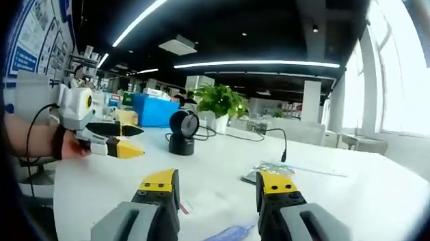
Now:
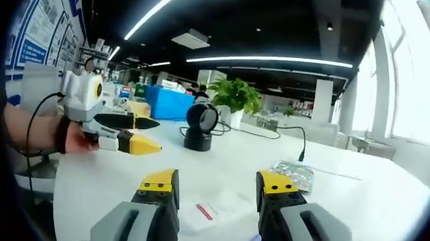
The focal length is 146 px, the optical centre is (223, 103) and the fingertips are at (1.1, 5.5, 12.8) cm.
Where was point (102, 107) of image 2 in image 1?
[92, 116]
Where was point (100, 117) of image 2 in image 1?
[91, 125]
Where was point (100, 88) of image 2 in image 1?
[90, 99]
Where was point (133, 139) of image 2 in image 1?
[120, 145]
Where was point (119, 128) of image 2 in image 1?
[108, 135]
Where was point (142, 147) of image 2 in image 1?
[128, 152]
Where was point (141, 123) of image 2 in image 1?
[128, 131]
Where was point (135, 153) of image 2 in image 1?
[121, 157]
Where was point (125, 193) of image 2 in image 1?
[114, 193]
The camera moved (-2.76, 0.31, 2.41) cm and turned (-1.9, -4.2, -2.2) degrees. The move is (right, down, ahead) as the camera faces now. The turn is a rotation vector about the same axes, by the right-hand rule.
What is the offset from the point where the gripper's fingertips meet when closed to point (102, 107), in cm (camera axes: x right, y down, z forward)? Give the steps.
In image 1: (92, 116)
Lens distortion: too large to triangulate
Depth ~ 20.7 cm
Right of the camera ~ -23.6 cm
Down from the camera ~ 0.9 cm
Offset = (right, down, depth) - fingertips = (-23.6, 0.9, 20.7) - (1.1, 5.5, 12.8) = (-24.7, -4.6, 7.9) cm
Between the fingers? no
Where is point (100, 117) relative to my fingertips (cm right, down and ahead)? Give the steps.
In image 1: (91, 125)
Lens distortion: too large to triangulate
Depth ~ 18.9 cm
Right of the camera ~ -22.0 cm
Down from the camera ~ 2.5 cm
Offset = (right, down, depth) - fingertips = (-22.0, 2.5, 18.9) - (1.1, 5.5, 12.8) = (-23.1, -3.0, 6.1) cm
Between the fingers? no
